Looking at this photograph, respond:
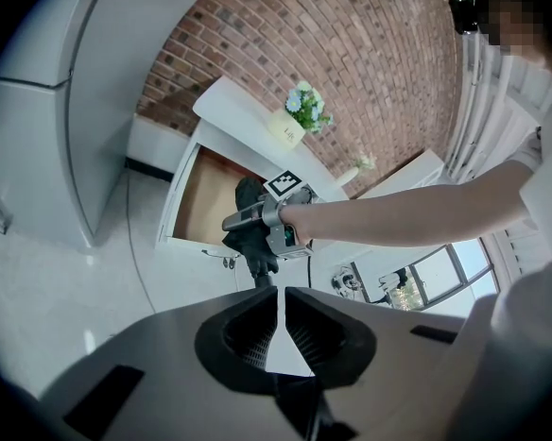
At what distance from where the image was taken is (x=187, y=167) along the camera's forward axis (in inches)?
11.75

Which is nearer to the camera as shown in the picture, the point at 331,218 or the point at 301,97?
the point at 331,218

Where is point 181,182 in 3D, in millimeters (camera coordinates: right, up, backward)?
(-218, 86, -289)

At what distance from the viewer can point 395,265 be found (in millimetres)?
1977

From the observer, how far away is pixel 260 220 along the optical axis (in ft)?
0.859

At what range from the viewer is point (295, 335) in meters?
0.091

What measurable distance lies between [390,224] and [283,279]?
1.132 m

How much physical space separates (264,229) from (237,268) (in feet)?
2.490

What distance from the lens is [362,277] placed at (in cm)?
232.5

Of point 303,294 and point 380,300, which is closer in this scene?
point 303,294

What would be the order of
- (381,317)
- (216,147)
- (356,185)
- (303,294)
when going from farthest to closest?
(356,185), (216,147), (303,294), (381,317)

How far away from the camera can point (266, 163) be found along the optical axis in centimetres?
36.1

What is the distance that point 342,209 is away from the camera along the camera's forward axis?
0.673 feet

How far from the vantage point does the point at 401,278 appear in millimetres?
1978

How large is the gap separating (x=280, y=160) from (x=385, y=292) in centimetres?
306.1

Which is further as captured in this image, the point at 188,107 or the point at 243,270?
the point at 243,270

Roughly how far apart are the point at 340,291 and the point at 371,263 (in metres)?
1.108

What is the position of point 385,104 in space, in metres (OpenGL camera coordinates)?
(0.799, 0.860, -0.705)

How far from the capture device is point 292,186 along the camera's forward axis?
250 mm

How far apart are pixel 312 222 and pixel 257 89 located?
2.534 feet

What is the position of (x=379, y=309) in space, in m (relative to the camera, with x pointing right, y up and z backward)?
(0.057, -0.050, -0.061)

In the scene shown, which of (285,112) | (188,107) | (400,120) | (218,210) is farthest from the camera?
(400,120)

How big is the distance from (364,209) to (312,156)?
776 mm
